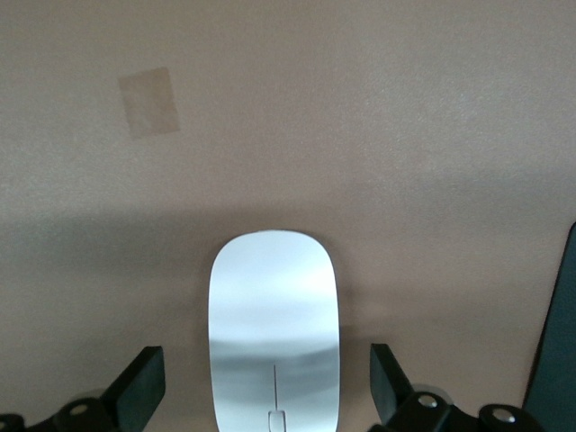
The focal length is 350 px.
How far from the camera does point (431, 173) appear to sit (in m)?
0.168

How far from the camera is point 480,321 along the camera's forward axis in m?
0.175

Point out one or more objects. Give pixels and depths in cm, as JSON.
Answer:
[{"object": "white oval mouse", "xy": [273, 329], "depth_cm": 15.4}]

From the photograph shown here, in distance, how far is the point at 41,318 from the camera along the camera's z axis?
0.560 feet

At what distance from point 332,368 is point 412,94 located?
0.133 metres

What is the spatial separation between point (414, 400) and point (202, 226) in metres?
0.114

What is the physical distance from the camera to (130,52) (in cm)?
16.0

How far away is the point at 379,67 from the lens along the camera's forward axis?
163 millimetres

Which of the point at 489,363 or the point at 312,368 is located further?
the point at 489,363

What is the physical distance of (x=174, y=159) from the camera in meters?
0.165

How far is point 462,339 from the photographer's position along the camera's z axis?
6.93 inches

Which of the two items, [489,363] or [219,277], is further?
[489,363]

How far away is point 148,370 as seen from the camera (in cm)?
13.5

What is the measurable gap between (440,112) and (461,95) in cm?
1.3

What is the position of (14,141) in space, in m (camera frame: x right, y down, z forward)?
(-0.130, -0.037, 0.163)

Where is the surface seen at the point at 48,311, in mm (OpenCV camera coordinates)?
(-120, 45, 171)

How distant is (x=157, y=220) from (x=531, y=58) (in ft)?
0.636
